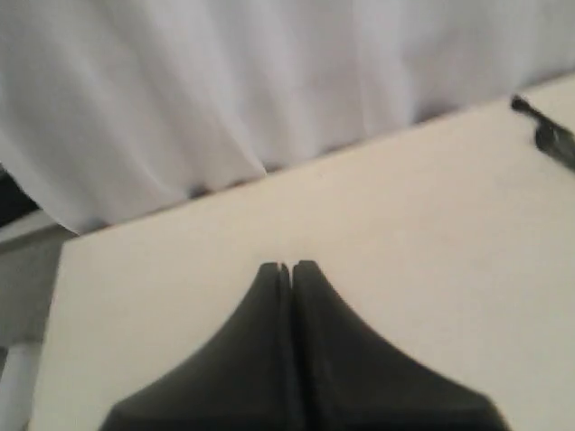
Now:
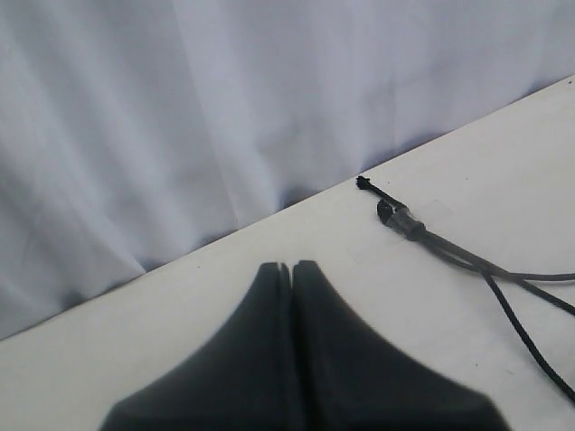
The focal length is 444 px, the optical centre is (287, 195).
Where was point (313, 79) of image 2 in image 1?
out of view
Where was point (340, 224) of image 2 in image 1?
[483, 148]
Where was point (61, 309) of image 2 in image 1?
[188, 197]
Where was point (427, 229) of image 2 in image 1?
out of view
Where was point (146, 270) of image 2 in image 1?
[267, 171]
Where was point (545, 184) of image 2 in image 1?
out of view
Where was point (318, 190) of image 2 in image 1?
[460, 108]
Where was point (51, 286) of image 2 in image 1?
[182, 175]
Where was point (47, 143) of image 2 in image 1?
[191, 24]
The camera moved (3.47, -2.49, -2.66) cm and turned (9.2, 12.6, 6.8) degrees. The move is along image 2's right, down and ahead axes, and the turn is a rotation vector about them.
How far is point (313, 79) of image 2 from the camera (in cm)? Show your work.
Same point in image 1: out of view, so can't triangulate
Depth by eye ~ 51.6 cm
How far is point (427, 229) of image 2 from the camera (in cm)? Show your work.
Same point in image 1: out of view, so can't triangulate
Depth by eye ~ 53.9 cm
